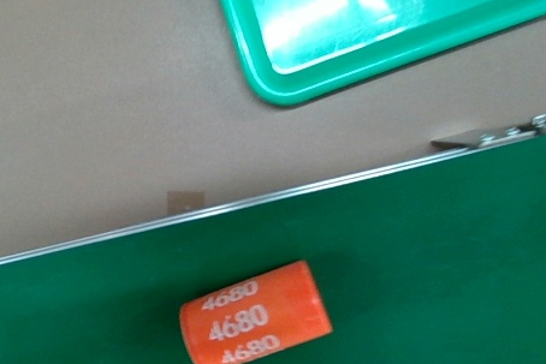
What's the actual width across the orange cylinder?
Maybe 3.4 centimeters.
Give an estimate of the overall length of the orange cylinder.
I'd say 6.3 centimeters.
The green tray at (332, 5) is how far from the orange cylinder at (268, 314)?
About 23.4 centimeters, straight-line.
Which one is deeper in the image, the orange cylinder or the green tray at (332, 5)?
Looks like the green tray.
